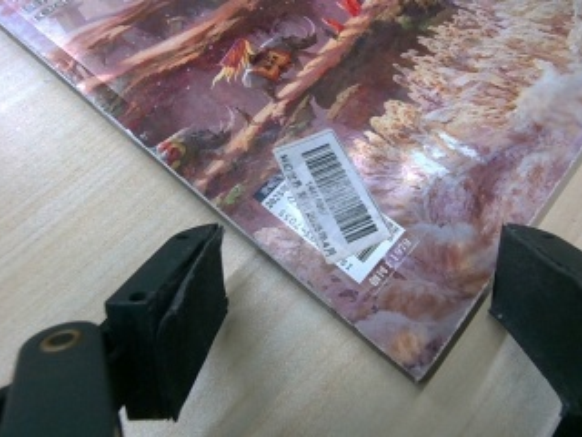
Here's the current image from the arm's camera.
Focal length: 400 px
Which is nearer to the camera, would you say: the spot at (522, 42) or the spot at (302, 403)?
spot at (302, 403)

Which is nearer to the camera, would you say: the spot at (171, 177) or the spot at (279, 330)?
spot at (279, 330)

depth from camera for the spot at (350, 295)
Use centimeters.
10.2

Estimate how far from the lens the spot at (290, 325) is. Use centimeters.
10.4

